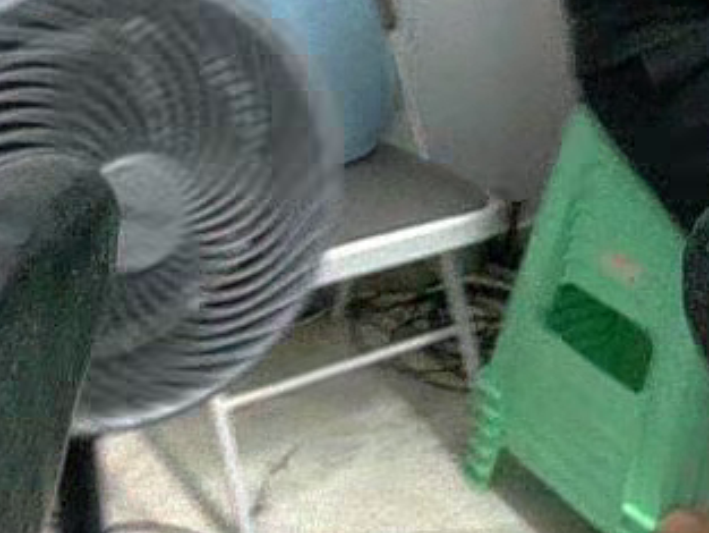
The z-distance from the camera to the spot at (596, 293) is 109.6 centimeters.
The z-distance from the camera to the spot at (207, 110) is 51.4 centimeters.
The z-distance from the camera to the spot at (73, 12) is 45.5 centimeters.
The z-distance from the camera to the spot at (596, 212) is 107.7 centimeters.
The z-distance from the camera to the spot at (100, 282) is 10.0 centimeters.
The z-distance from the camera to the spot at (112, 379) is 52.5 centimeters.
